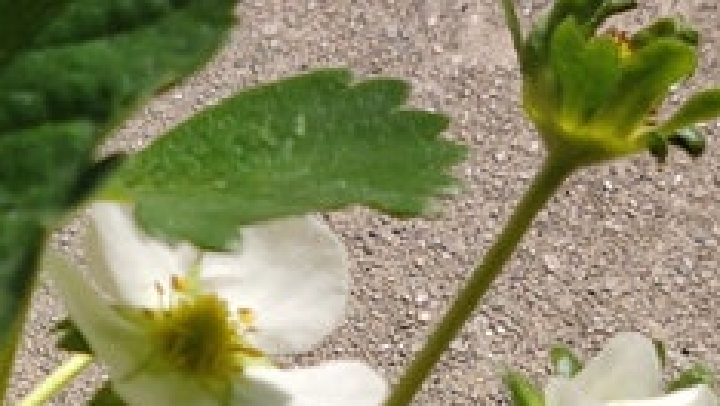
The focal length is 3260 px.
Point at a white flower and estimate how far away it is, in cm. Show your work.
Pixel: (216, 327)
Opposite edges: (50, 269), (383, 392)
Size in the image = √((383 - 50)² + (392 - 269)²) = 355 px
True size ≈ 3.1 cm
Distance = focal length · true size / size in the image = 3260 · 3.1 / 355 = 28.5 cm
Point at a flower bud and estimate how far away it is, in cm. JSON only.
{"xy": [610, 78], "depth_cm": 28.1}
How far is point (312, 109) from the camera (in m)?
0.273
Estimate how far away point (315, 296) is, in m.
0.296
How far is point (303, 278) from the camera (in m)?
0.296
